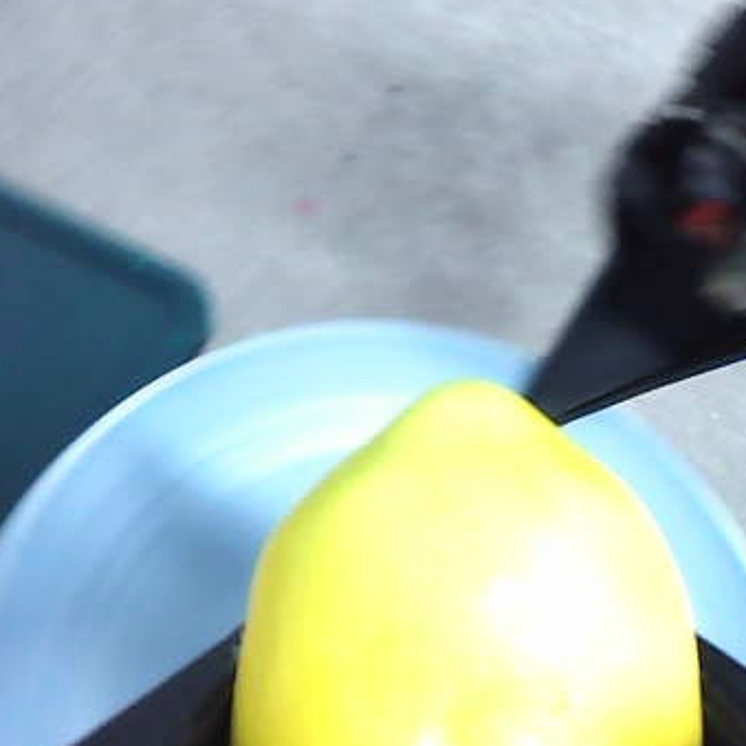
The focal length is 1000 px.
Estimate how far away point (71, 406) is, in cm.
38.0
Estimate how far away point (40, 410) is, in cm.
37.7
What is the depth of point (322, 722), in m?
0.090
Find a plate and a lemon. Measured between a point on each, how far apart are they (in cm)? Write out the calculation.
Plate: pixel (148, 593), depth ≈ 33.0 cm
Lemon: pixel (467, 742), depth ≈ 8.7 cm
Offset across the image ≈ 10.6 cm
Depth offset = 33.0 - 8.7 = 24.3 cm
Distance = √(offset across the image² + depth offset²) = √(10.6² + 24.3²) = 26.5 cm
